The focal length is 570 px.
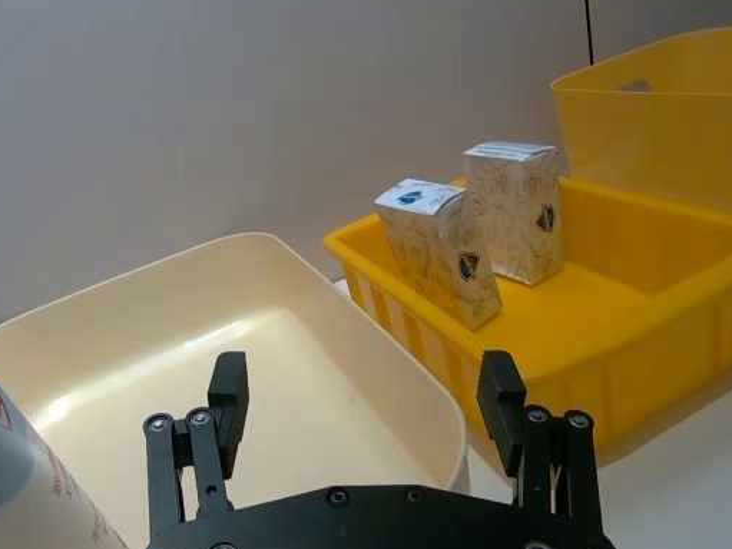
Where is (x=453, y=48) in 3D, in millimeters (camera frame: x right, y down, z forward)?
(80, -206, 511)

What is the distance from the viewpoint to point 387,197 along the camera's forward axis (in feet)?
1.266

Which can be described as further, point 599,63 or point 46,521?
point 599,63

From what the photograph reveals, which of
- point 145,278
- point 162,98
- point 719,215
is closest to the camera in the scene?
point 719,215

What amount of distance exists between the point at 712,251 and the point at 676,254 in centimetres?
2.5

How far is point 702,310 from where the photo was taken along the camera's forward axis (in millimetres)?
265

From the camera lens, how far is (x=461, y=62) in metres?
0.519

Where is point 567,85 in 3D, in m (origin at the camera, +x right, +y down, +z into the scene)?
(0.187, -0.175, 0.524)

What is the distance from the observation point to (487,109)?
54.8 centimetres

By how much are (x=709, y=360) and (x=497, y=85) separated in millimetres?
337

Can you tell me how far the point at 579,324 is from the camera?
38.2cm

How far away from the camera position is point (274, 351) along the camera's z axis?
44.1 centimetres

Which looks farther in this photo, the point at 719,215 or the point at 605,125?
the point at 605,125

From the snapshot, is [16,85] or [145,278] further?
[145,278]

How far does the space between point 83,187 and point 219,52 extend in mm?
147

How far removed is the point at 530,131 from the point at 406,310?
336mm

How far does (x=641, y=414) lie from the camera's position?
0.292 meters

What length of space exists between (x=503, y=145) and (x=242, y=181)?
8.35 inches

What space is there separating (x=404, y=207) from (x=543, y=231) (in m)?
0.117

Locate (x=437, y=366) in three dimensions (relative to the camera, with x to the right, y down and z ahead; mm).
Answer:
(42, 54, 333)

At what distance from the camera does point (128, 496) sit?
34.0 centimetres

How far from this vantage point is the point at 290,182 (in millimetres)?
487

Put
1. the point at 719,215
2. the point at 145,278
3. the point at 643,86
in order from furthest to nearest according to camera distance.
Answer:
the point at 643,86 > the point at 145,278 > the point at 719,215
